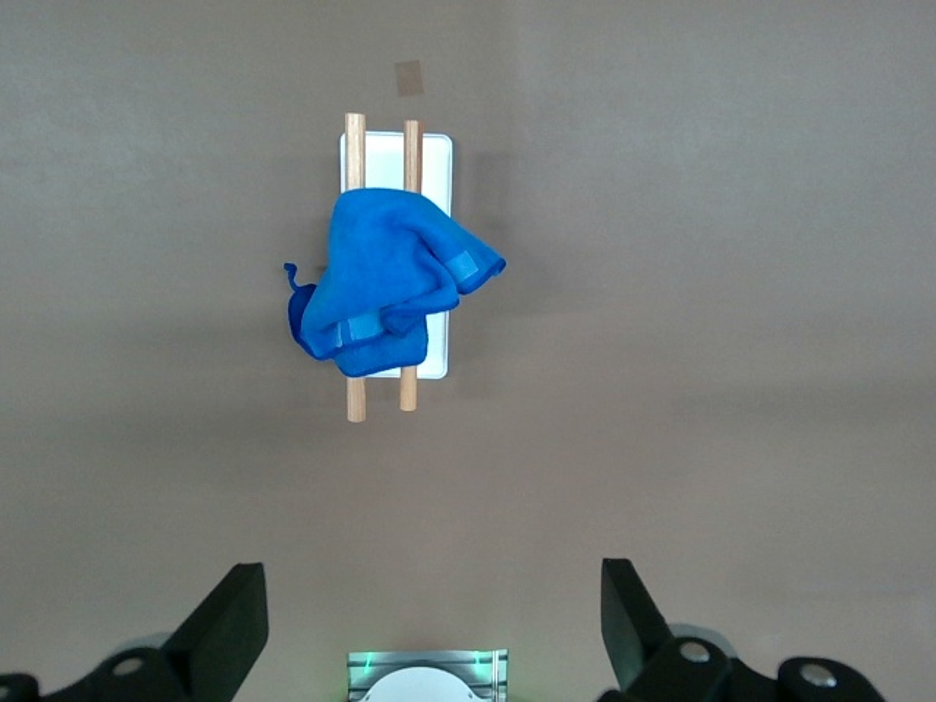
The towel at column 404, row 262 is to the right of the end effector, true? Answer: No.
vertical gripper-frame offset to the towel? Reply in plain English. Answer: In the gripper's own frame, the towel's up/down displacement from the approach line is 109 millimetres up.
Forward gap along the gripper's pointing direction between gripper tips and the towel? Reply in plain English. Answer: Projected onto the approach axis, the distance from the fingertips to the towel comes to 265 millimetres.
